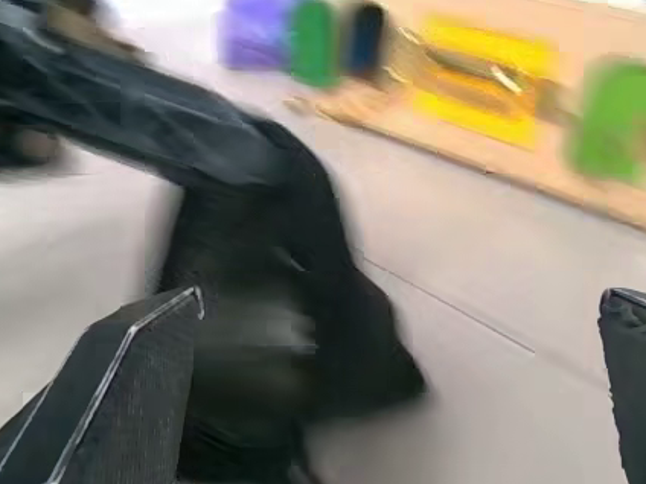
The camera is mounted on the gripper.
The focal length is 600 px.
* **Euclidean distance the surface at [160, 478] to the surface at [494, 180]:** 0.390m
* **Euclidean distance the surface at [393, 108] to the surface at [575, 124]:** 0.136m
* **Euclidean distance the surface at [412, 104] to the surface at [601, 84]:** 0.135m
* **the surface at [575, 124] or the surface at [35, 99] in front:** The surface at [35, 99]
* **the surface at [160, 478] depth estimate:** 0.081m
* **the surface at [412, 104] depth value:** 0.450m
